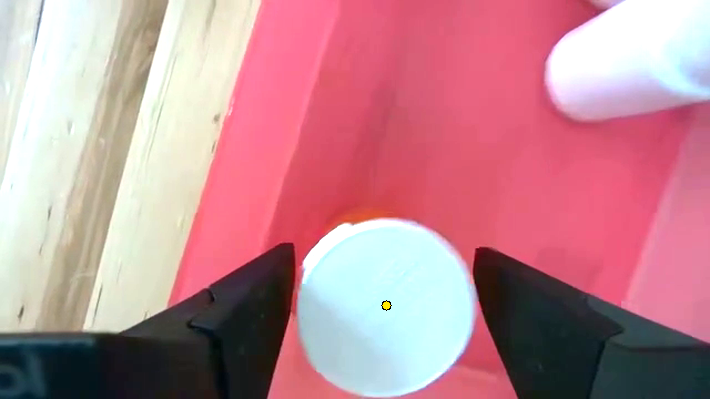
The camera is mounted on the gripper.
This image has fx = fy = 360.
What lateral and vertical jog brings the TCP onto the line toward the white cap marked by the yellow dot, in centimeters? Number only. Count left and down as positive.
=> (0.3, 0.0)
